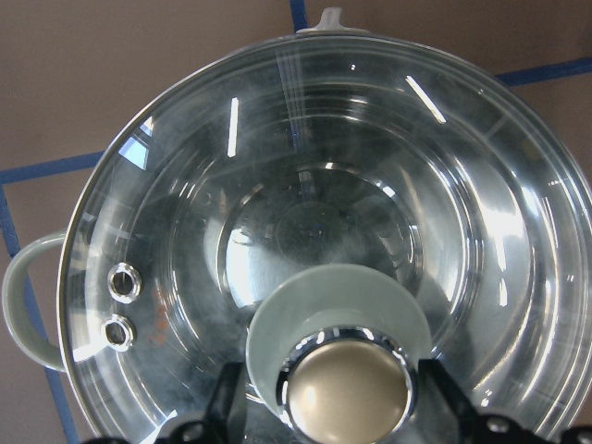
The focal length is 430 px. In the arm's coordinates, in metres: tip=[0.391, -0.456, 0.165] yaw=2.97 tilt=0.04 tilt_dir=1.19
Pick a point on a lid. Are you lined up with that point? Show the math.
Lid: at (459, 224)
Spot straight below the gripper: (330, 379)
Offset right in the image: about 0.078 m
Offset up in the image: about 0.046 m
Image right, in the arm's axes = (cos(yaw), sin(yaw)) = (cos(2.97), sin(2.97)) = (-0.985, 0.171)
Image up, in the arm's axes = (-sin(yaw), cos(yaw)) = (-0.171, -0.985)
Move = offset right * image right + offset up * image up = 0.078 * (-0.985, 0.171) + 0.046 * (-0.171, -0.985) = (-0.085, -0.032) m
Target = tip + move = (0.391, -0.456) + (-0.085, -0.032) = (0.306, -0.488) m
Distance to move = sqrt((-0.085)^2 + (-0.032)^2) = 0.091 m
Lined up (within 0.02 m)? 0.091 >= 0.02, so no
